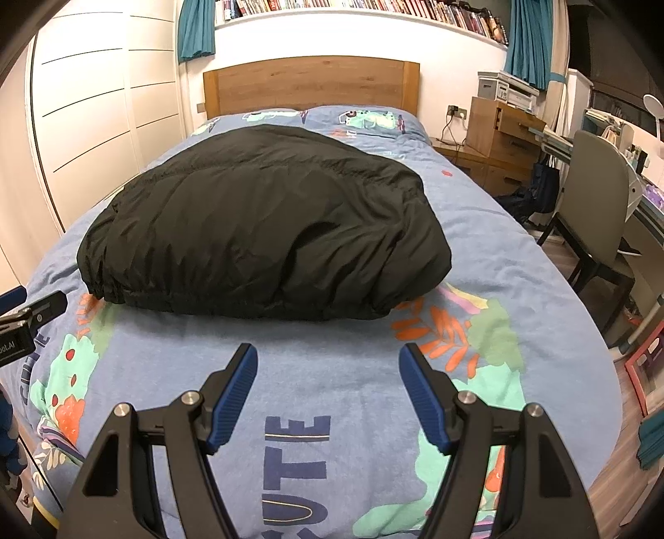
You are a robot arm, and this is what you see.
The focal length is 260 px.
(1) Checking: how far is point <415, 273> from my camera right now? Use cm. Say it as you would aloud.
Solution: twenty-two centimetres
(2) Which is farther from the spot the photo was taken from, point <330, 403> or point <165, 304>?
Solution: point <165, 304>
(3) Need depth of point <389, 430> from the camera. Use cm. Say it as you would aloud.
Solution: twenty centimetres
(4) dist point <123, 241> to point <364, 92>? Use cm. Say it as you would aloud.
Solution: one hundred seventy-five centimetres
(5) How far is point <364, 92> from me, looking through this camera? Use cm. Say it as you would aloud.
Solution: one hundred thirty-nine centimetres
